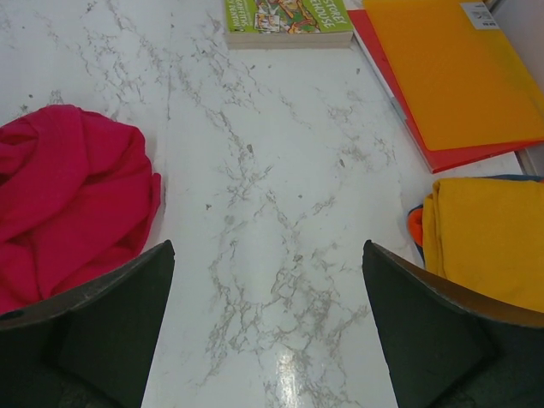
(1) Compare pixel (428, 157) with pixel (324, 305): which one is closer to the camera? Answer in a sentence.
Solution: Between pixel (428, 157) and pixel (324, 305), the one that comes first in depth is pixel (324, 305).
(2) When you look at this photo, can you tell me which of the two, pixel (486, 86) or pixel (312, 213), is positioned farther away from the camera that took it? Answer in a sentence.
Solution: Between pixel (312, 213) and pixel (486, 86), the one that lies farther from the camera is pixel (486, 86).
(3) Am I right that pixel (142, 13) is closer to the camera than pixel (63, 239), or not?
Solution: No
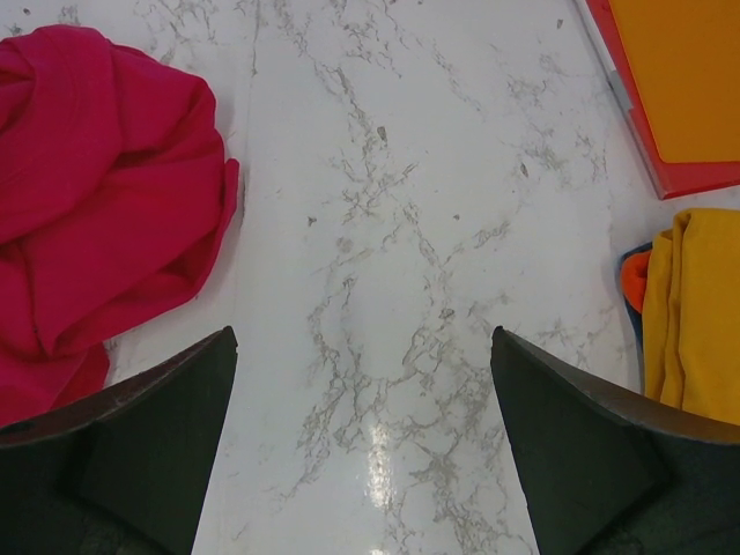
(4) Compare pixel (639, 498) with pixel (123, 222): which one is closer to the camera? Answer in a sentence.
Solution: Between pixel (639, 498) and pixel (123, 222), the one that comes first in depth is pixel (639, 498).
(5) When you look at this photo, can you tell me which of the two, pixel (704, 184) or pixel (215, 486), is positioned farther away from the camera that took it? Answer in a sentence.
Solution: Between pixel (215, 486) and pixel (704, 184), the one that lies farther from the camera is pixel (704, 184).
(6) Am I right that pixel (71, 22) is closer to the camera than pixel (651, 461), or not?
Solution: No
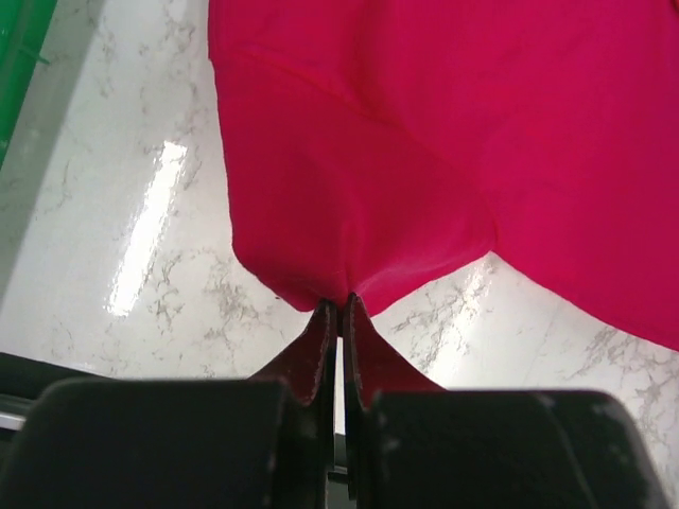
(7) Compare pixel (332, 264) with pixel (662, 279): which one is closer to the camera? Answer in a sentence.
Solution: Between pixel (332, 264) and pixel (662, 279), the one that comes first in depth is pixel (332, 264).
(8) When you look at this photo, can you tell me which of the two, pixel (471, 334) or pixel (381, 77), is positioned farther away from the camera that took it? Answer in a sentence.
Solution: Between pixel (381, 77) and pixel (471, 334), the one that lies farther from the camera is pixel (471, 334).
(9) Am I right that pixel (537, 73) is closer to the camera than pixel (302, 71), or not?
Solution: No
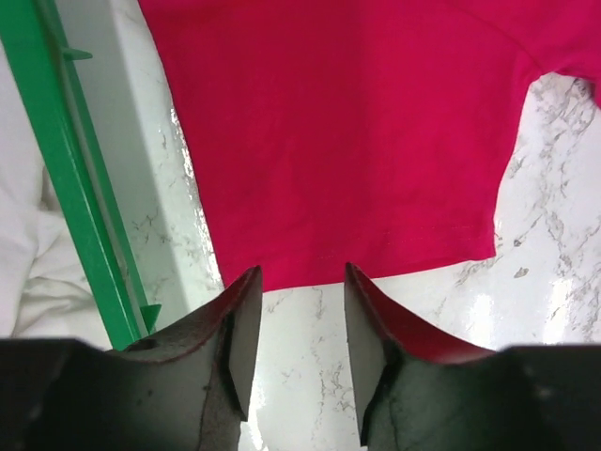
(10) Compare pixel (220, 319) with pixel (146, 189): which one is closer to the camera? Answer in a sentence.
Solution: Between pixel (220, 319) and pixel (146, 189), the one that comes first in depth is pixel (220, 319).
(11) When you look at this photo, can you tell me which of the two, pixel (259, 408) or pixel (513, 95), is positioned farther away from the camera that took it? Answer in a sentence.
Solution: Between pixel (513, 95) and pixel (259, 408), the one that lies farther from the camera is pixel (259, 408).
